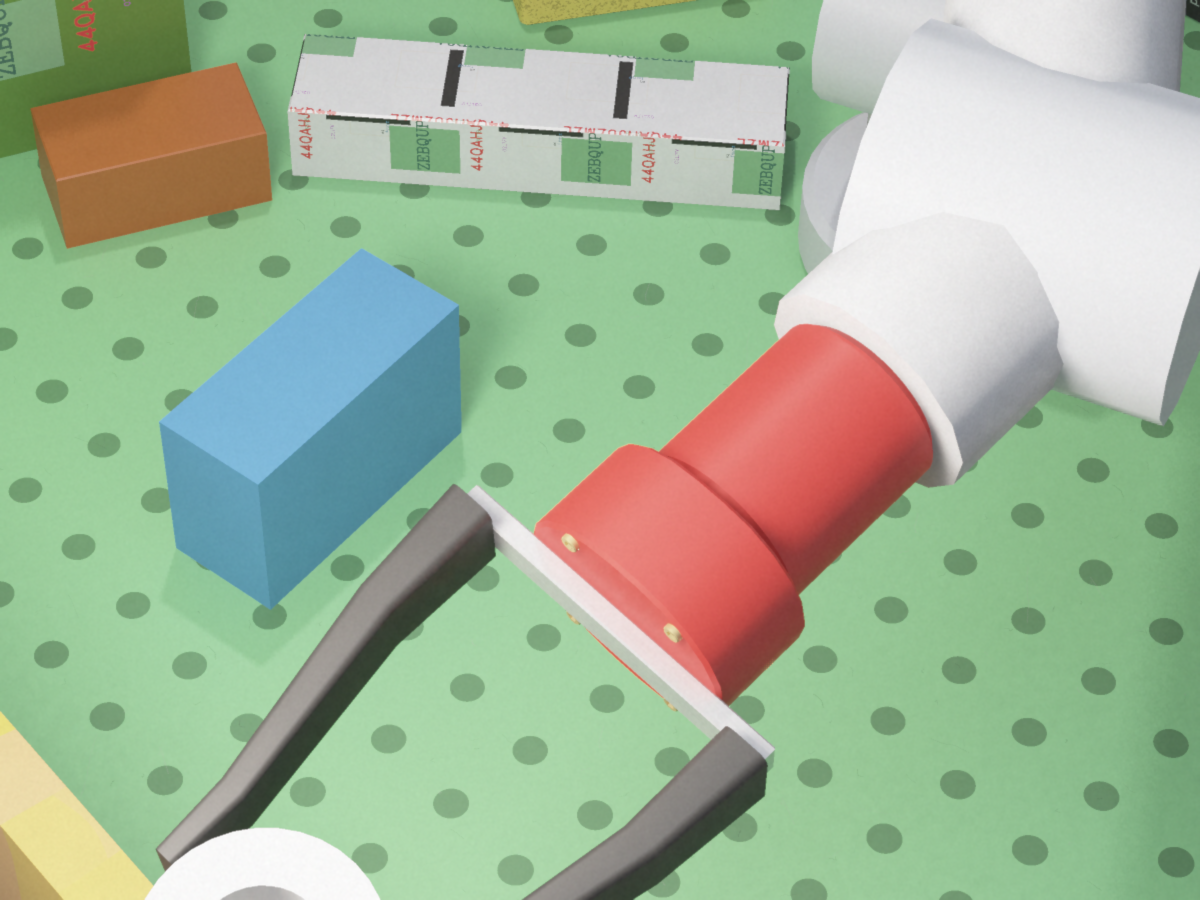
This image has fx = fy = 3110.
Length of the straight line joining the block @ x=152, y=154 and pixel x=86, y=465? A rough figure will do.
The distance of the block @ x=152, y=154 from pixel x=86, y=465 is about 13 cm.
Give me the direct distance from pixel x=549, y=873 to the box @ x=539, y=121. A rough figure will do.
Measured in 3D, the distance from pixel x=549, y=873 to the box @ x=539, y=121 is 33 cm.
Please compute the straight-line distance between pixel x=220, y=385 and pixel x=278, y=402. A rough figure will do.
In the real scene, pixel x=220, y=385 and pixel x=278, y=402 are separated by 2 cm, point to point.
For this image, is pixel x=220, y=385 less than 240 cm away from the camera?
yes
